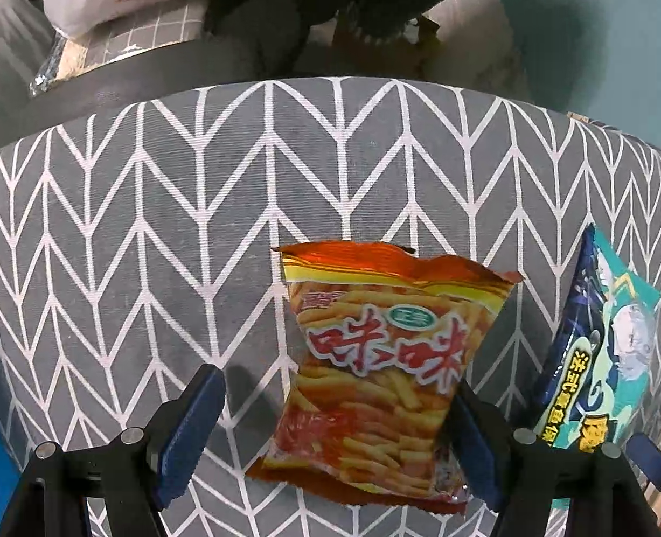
Find the depth of the point at [524, 249]. Answer in a sentence.
The point at [524, 249] has a depth from the camera of 11.6cm.
How far into the scene is the patterned cloth near [167, 219], counting from the camera? Answer in a sentence. Answer "skip" if you can't see it.
The z-distance from the camera to the patterned cloth near [167, 219] is 10.1cm.
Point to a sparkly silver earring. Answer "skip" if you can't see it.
skip
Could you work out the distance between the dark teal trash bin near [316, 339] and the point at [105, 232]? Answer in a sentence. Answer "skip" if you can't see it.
skip
Which sits in front relative to the camera, the point at [204, 343] or the orange bag near [378, 375]? Answer in a sentence. Answer "skip" if you can't see it.
From the camera's viewpoint, the closer of the point at [204, 343] and the orange bag near [378, 375] is the orange bag near [378, 375].
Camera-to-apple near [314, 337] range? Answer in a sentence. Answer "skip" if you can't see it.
skip
From the camera, how far is the point at [113, 197]? Answer in a sentence.
The depth of the point at [113, 197] is 9.8cm.
